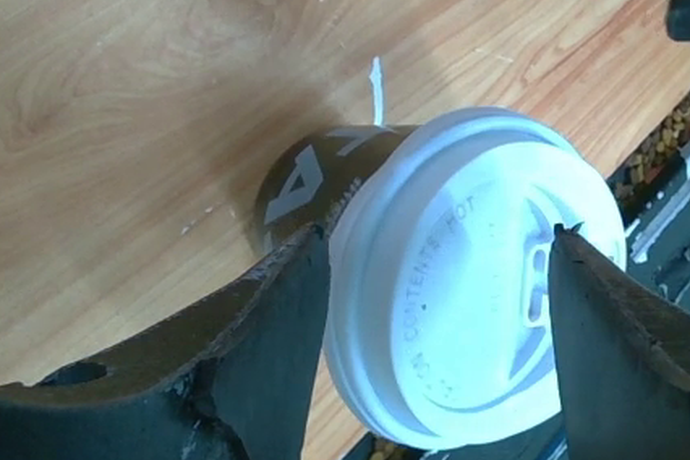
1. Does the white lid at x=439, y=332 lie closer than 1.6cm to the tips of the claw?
No.
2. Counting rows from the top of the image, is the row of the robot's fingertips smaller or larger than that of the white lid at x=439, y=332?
Smaller.
